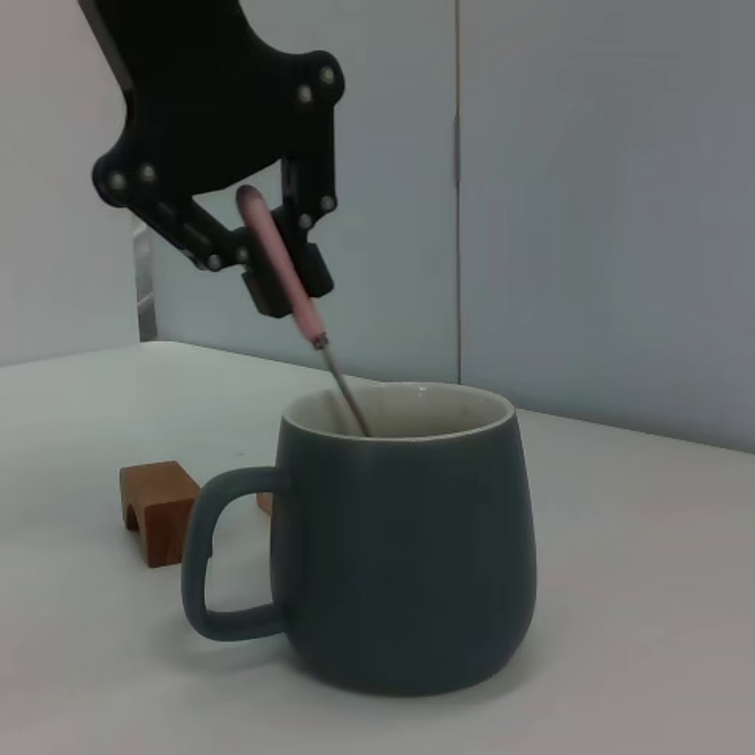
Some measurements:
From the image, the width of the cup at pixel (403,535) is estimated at 114 mm.
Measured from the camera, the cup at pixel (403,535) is 295 mm away.
